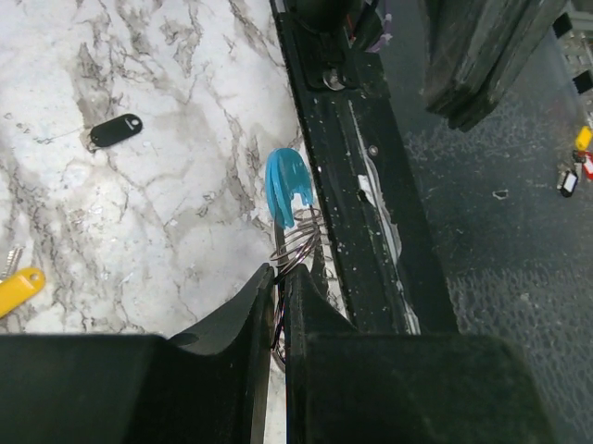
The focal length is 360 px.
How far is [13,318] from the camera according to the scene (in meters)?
0.281

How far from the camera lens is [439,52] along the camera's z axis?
9.1cm

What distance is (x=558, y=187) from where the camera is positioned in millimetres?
528

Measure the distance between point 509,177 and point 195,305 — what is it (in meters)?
0.443

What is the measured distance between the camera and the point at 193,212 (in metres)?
0.347

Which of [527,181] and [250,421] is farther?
[527,181]

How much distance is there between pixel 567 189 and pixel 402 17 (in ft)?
1.131

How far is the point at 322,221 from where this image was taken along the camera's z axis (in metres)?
0.391

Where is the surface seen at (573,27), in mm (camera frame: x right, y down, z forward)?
(510, -373, 672)

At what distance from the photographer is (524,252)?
0.474 meters

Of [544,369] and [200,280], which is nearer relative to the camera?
[200,280]

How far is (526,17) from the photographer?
7.7cm

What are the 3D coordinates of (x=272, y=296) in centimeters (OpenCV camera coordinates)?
(-0.8, 2.1, 10.9)

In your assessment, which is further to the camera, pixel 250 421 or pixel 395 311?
pixel 395 311

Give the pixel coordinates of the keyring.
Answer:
[297,239]

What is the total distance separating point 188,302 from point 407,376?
1.047ft

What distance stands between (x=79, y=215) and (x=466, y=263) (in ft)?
1.367

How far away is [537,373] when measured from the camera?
1.422ft
